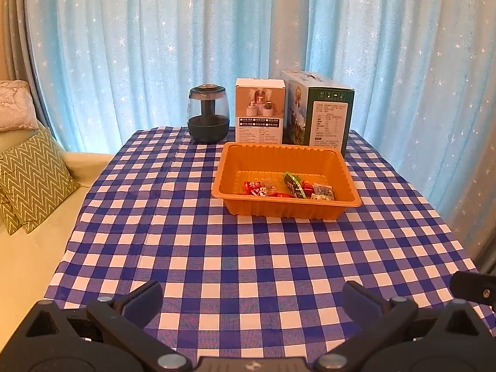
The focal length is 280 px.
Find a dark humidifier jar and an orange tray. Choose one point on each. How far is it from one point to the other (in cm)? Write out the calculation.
Dark humidifier jar: pixel (207, 100), depth ≈ 72.4 cm
Orange tray: pixel (244, 161), depth ≈ 63.9 cm
Difference across the image ≈ 22.7 cm
Depth difference = 72.4 - 63.9 = 8.5 cm
Total distance = √(difference across the image² + depth difference²) = √(22.7² + 8.5²) = 24.2 cm
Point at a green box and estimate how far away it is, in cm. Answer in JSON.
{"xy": [320, 105], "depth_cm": 62.0}
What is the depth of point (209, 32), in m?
0.817
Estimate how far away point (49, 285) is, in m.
0.366
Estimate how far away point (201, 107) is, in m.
0.732
